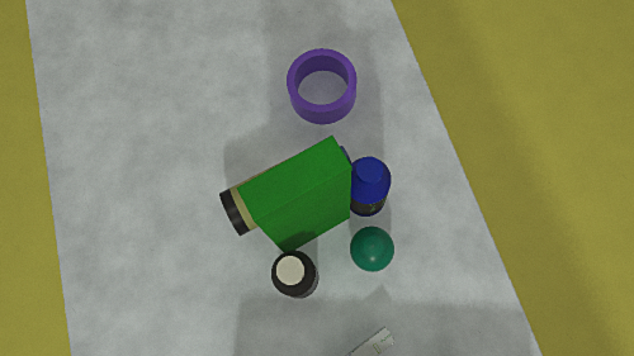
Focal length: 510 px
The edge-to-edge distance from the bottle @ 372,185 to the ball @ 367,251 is 1.8 centimetres.
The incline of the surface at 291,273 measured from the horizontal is 0 degrees.
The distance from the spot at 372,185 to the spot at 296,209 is 12.8 centimetres.
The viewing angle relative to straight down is 15 degrees.
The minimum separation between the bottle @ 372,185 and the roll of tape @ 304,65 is 9.0 centimetres.
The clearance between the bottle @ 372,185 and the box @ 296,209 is 0.6 centimetres.
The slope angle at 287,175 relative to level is 0 degrees.
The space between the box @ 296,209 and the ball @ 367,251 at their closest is 2.4 centimetres.
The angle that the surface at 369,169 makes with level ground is 0 degrees.
